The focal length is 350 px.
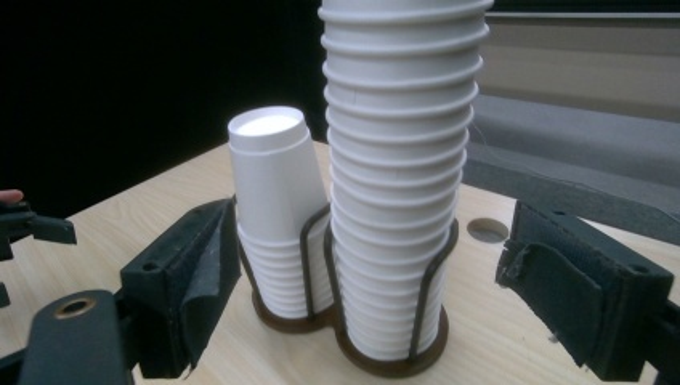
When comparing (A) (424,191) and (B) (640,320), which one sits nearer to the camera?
(B) (640,320)

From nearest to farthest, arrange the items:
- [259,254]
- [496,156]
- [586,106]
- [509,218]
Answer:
[259,254] < [509,218] < [586,106] < [496,156]

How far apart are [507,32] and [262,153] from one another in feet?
5.339

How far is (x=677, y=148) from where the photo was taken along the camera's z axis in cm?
141.6

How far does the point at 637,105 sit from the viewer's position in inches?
52.12

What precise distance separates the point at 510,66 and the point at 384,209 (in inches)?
64.97

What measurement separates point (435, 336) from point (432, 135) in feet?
0.663

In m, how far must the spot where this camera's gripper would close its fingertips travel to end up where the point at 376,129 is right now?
0.082

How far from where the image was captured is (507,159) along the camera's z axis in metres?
1.825

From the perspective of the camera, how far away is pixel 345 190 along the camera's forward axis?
8.52 inches

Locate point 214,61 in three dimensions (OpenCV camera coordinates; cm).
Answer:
(-44.9, -46.8, 124.5)

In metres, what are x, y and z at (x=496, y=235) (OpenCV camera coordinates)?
(0.193, 0.052, 0.427)

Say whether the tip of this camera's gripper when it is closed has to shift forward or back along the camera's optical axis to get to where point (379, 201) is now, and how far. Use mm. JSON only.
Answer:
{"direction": "forward", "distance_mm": 92}

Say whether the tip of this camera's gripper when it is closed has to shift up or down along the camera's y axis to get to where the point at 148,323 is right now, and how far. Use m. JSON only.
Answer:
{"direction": "down", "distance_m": 0.018}

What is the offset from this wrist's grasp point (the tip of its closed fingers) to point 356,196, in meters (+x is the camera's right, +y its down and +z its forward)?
(0.002, -0.004, 0.099)

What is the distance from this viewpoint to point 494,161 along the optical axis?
186.8 centimetres

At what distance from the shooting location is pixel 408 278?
236 mm

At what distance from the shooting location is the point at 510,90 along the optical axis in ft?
5.270

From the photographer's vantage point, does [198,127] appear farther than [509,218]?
Yes

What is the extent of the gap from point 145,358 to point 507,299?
35.6cm

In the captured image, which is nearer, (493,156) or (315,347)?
(315,347)

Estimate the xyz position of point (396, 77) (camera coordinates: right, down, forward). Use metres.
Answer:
(0.028, -0.055, 0.168)

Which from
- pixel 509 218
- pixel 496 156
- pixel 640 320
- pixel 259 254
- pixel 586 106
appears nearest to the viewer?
pixel 640 320

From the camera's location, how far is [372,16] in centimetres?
15.6

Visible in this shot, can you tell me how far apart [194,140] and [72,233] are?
97.8 cm

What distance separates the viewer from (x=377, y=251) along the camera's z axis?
0.228 metres

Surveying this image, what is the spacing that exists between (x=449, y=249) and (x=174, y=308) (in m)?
0.204
